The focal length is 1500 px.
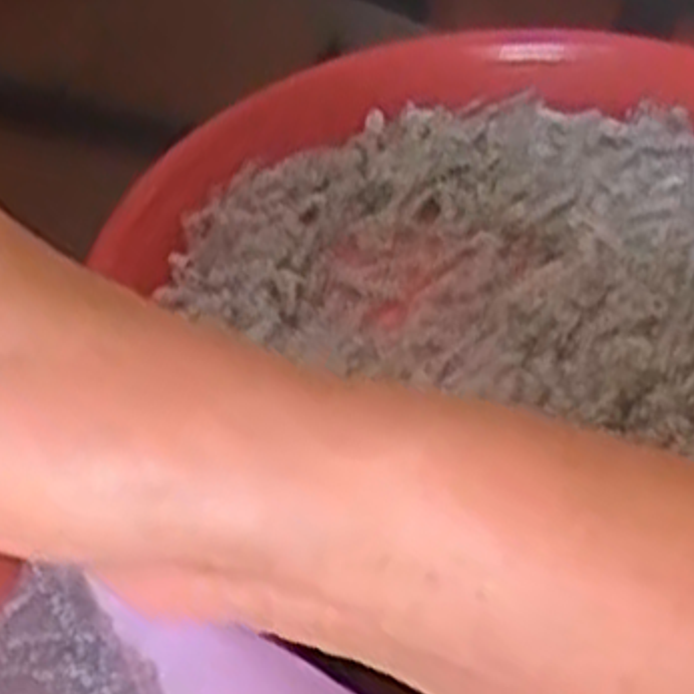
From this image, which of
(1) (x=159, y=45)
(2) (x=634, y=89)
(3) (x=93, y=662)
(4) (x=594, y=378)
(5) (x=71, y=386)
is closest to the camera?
(5) (x=71, y=386)

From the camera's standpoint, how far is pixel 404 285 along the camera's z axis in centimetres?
44.4

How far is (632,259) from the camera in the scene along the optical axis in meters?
0.414

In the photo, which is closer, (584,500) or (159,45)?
(584,500)

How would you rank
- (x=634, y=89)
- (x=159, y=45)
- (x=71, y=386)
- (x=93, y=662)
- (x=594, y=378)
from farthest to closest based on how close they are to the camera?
(x=159, y=45), (x=634, y=89), (x=594, y=378), (x=93, y=662), (x=71, y=386)

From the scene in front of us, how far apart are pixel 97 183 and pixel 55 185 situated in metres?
0.016

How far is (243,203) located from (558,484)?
0.218 metres

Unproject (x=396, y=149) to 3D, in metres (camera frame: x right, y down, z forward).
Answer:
(0.016, -0.064, 0.483)

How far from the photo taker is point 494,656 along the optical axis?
27.3cm

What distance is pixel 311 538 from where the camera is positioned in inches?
10.39

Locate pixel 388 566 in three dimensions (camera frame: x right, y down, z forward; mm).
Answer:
(7, 39, 266)

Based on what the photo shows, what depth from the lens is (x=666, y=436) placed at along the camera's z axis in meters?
0.384

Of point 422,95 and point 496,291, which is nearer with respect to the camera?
point 496,291

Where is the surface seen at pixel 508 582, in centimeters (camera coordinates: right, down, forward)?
(2.9, 4.2, 26.4)

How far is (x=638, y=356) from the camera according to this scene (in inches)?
15.52

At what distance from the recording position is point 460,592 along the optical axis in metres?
0.267

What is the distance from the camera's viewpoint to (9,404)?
0.849 ft

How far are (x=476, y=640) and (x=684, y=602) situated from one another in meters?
0.039

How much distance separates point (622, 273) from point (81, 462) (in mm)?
198

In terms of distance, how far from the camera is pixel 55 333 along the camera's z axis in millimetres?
265

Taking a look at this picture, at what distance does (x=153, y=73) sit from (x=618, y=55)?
177 millimetres

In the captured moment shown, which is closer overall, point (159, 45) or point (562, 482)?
point (562, 482)

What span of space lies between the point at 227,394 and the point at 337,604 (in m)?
0.044
